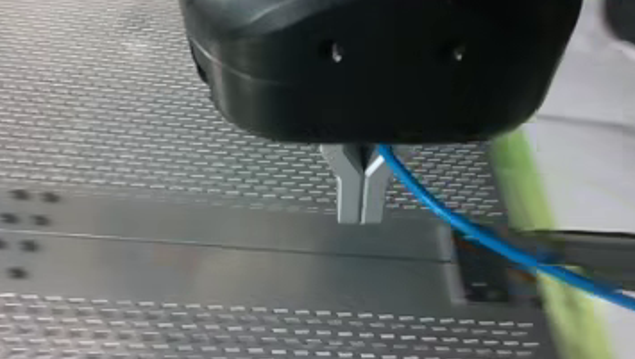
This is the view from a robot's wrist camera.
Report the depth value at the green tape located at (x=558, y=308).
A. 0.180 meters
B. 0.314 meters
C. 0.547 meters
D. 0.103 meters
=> C.
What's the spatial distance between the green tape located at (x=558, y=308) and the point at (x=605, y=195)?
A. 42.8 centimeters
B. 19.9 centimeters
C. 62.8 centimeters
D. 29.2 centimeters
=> B.
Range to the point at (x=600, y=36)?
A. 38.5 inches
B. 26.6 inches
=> A.
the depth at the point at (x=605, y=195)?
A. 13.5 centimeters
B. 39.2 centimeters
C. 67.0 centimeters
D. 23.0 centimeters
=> C.
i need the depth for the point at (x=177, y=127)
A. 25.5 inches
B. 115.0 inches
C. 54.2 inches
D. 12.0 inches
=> A.
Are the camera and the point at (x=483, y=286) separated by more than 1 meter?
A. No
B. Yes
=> A.
